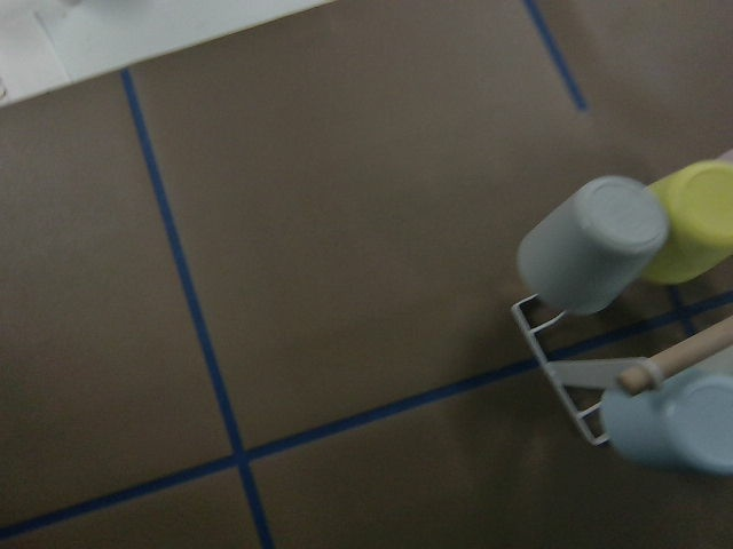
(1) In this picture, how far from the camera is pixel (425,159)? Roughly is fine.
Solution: 50 centimeters
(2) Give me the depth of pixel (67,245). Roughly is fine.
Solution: 49 centimeters
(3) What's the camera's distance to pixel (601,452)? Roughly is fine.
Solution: 44 centimeters
